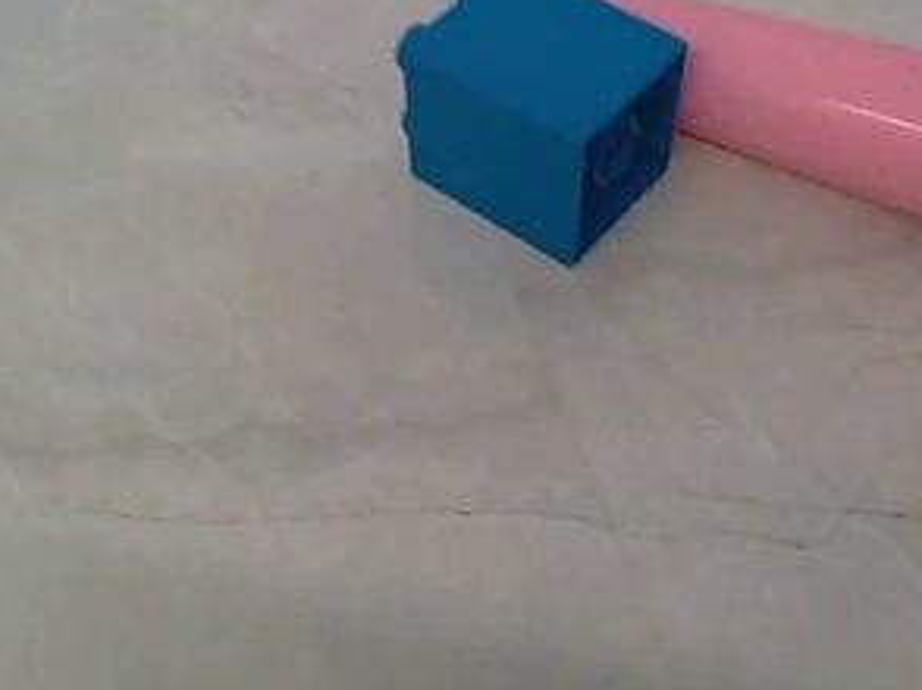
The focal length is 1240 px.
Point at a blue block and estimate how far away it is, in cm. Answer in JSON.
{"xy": [540, 89], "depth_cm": 20.2}
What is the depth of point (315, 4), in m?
0.266
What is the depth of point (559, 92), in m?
0.202
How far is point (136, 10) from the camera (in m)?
0.264
